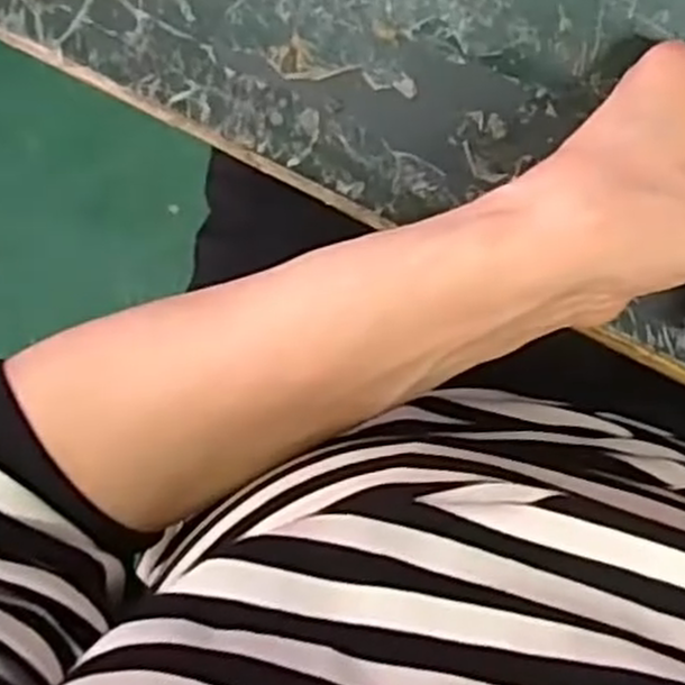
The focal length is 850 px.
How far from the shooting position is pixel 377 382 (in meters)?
0.252

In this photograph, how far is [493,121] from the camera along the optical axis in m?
0.275

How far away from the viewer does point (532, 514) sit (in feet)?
0.717

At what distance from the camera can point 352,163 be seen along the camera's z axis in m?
0.289

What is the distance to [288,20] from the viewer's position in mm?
276

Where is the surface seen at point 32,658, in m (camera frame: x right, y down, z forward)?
(-0.068, 0.069, 0.231)

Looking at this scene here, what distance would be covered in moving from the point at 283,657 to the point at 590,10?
0.201 m

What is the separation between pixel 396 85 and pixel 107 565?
167 mm

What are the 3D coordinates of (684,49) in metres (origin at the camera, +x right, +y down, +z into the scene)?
(0.096, -0.081, 0.218)

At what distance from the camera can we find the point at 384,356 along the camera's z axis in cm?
24.2

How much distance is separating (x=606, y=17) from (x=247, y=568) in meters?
0.192

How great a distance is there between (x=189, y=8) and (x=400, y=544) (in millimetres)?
182

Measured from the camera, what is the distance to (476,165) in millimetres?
280

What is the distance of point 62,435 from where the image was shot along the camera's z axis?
0.886ft

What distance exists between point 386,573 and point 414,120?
0.469 ft

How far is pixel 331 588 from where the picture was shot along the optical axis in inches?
8.31

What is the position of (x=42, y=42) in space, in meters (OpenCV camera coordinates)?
(-0.099, -0.101, 0.293)
